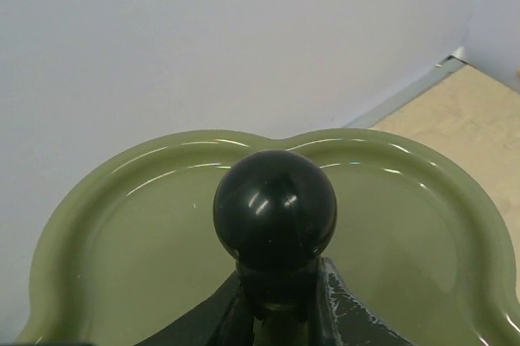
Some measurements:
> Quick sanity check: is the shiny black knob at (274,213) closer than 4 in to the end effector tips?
yes
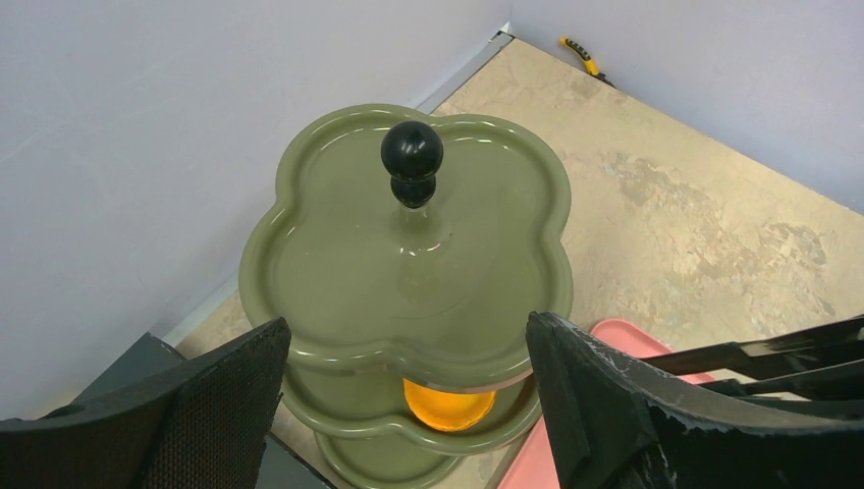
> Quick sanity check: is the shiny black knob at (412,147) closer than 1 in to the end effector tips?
no
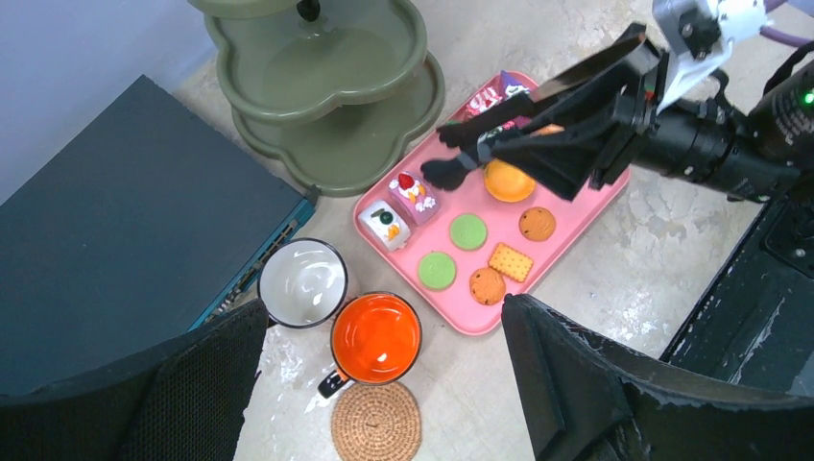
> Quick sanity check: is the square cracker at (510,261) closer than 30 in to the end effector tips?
yes
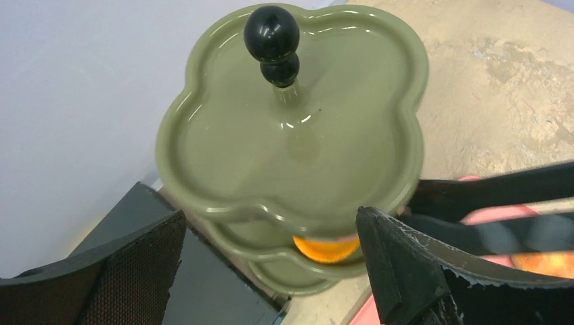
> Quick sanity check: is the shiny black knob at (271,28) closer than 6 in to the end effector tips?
yes
